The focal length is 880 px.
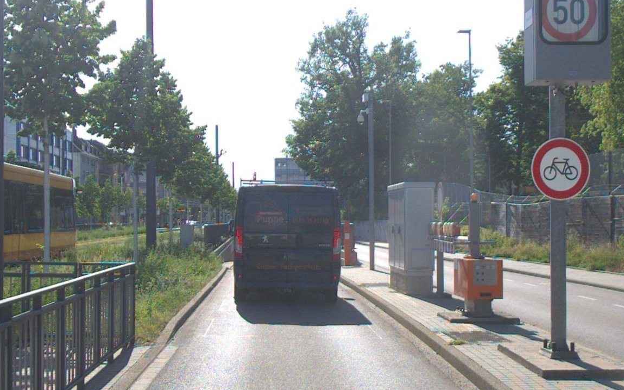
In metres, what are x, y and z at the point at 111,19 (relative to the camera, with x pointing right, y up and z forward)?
(-3.20, 2.66, 14.01)

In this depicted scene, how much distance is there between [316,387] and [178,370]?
153cm

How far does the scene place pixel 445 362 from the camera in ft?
30.5

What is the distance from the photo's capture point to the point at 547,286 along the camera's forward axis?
67.7 ft

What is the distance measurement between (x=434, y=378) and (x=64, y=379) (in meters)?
3.47

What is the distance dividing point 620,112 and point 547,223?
20.1 m

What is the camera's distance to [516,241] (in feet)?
132

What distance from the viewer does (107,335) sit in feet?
28.6

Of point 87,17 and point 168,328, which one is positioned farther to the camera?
point 87,17

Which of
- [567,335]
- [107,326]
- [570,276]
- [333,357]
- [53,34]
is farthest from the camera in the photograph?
[570,276]

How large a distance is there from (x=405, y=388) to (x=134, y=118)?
16581mm

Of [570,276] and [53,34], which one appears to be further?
[570,276]

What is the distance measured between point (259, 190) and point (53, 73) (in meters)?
4.33

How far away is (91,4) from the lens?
1464 cm

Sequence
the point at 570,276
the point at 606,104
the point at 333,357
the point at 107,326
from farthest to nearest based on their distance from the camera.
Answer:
the point at 606,104 → the point at 570,276 → the point at 333,357 → the point at 107,326

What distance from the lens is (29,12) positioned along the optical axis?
13122mm

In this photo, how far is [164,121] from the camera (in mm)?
23843

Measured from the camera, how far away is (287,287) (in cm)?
1574

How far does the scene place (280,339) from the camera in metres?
10.9

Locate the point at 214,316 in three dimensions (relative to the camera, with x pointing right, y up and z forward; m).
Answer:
(-1.52, -1.81, 13.59)

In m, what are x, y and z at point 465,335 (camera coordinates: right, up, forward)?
(1.83, -1.59, 10.44)

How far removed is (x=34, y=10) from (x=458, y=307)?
7.67m

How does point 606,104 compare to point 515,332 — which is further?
point 606,104
